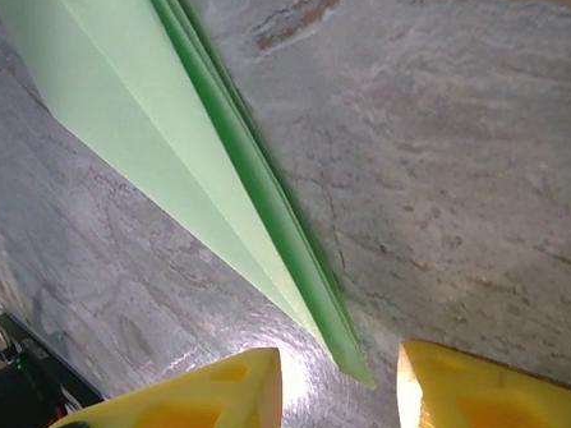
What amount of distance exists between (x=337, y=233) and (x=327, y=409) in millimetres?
56

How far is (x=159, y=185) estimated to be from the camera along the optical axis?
142mm

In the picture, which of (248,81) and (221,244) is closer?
(248,81)

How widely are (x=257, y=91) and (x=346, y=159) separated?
0.075 ft

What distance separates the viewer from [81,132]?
165mm

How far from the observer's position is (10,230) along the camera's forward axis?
0.311 meters

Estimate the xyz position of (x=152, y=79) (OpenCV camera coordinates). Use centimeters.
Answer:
(-3.1, -3.1, 11.8)

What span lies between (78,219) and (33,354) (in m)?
0.253

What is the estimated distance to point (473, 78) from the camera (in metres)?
0.062

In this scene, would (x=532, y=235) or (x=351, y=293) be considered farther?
(x=351, y=293)

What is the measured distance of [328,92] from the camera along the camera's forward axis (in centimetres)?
8.1

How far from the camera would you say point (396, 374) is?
0.101m

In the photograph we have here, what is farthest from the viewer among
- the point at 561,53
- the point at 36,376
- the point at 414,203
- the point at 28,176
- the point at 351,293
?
the point at 36,376

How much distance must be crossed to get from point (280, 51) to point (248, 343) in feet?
0.288

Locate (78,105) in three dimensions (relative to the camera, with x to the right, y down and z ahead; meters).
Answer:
(-0.063, -0.034, 0.157)

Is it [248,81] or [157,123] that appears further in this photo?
[157,123]

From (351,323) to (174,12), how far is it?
7.4cm

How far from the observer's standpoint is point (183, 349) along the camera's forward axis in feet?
0.609

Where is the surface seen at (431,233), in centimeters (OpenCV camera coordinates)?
(2.3, 0.3, 7.8)

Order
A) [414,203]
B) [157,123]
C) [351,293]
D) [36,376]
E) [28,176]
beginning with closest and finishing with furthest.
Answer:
[414,203]
[351,293]
[157,123]
[28,176]
[36,376]

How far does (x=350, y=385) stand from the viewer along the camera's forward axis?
4.54 inches

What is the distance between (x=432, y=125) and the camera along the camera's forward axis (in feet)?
0.227

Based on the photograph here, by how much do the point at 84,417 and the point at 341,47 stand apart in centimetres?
6.3
